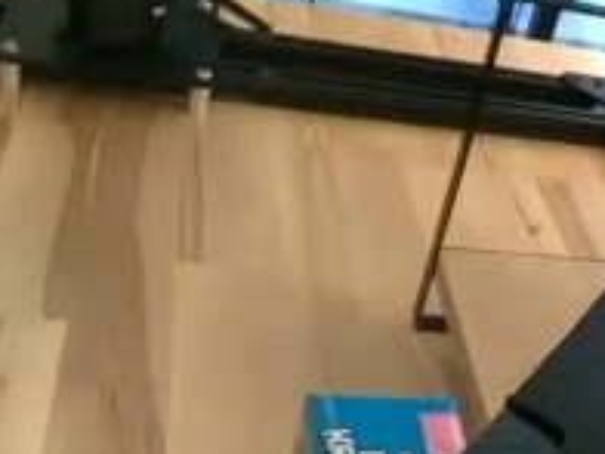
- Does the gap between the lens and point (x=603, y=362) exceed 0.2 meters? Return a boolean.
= False
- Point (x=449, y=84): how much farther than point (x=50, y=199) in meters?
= 0.171
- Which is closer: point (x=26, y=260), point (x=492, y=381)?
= point (x=492, y=381)
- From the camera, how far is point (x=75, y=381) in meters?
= 0.454
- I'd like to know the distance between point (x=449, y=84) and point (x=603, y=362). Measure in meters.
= 0.663
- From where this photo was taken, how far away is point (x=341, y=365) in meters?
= 0.484
